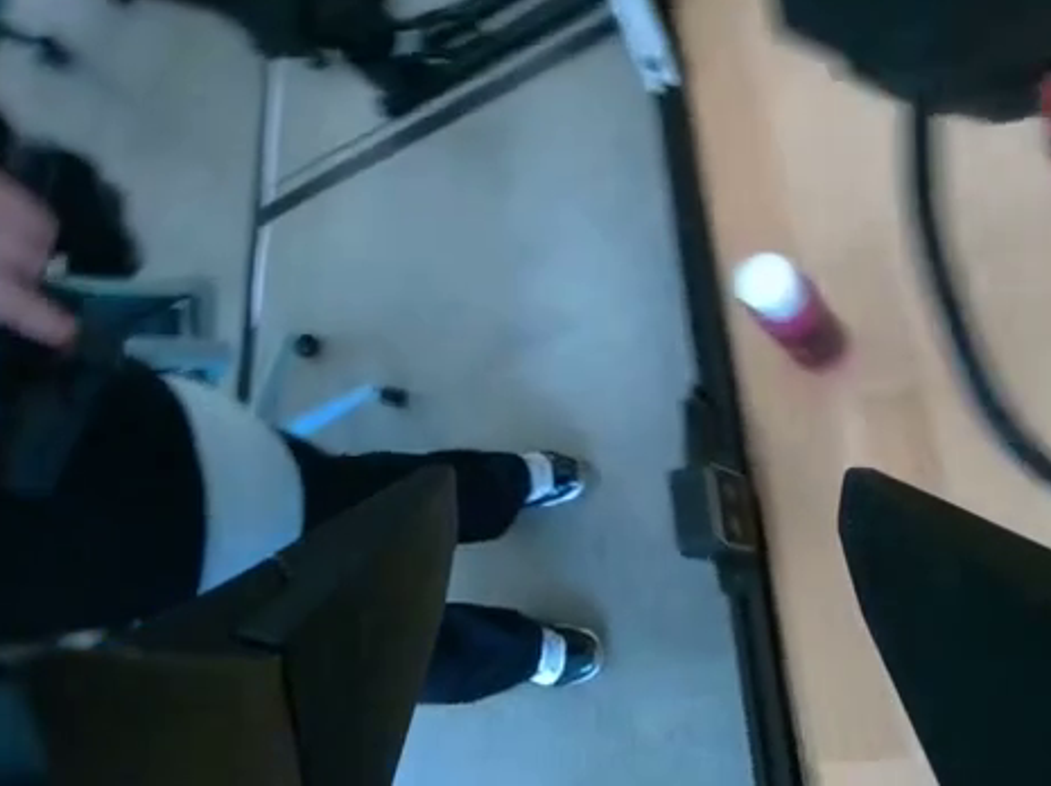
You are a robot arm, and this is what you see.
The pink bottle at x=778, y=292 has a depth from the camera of 0.341 metres.
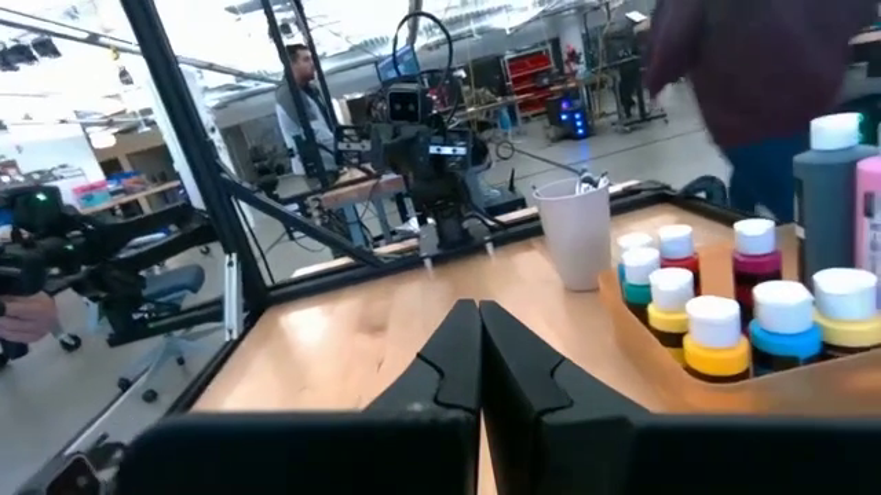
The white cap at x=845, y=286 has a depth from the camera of 0.250 metres.
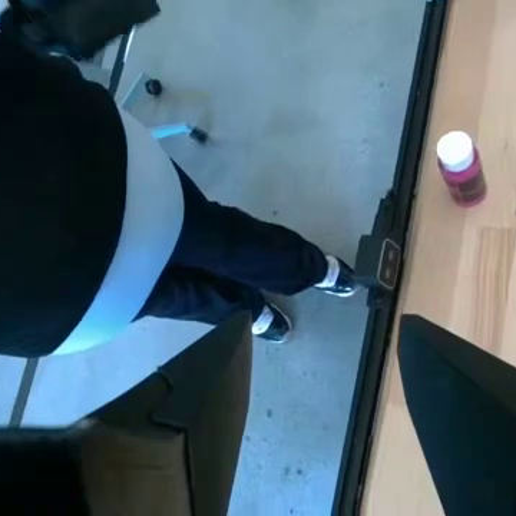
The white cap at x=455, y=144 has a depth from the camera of 0.372 metres.
